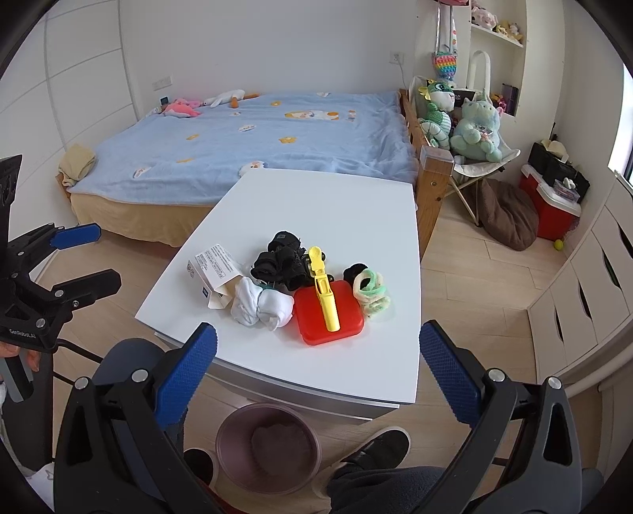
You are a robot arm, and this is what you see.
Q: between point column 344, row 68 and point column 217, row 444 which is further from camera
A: point column 344, row 68
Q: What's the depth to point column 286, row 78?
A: 50.1 in
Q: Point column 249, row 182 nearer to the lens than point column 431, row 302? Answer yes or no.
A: yes
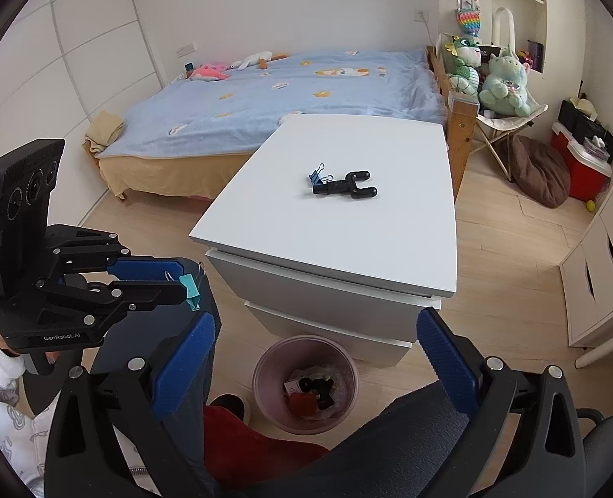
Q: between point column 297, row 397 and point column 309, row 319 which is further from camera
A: point column 297, row 397
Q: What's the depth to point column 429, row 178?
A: 12.6 in
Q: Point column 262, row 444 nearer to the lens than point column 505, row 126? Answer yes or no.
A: yes
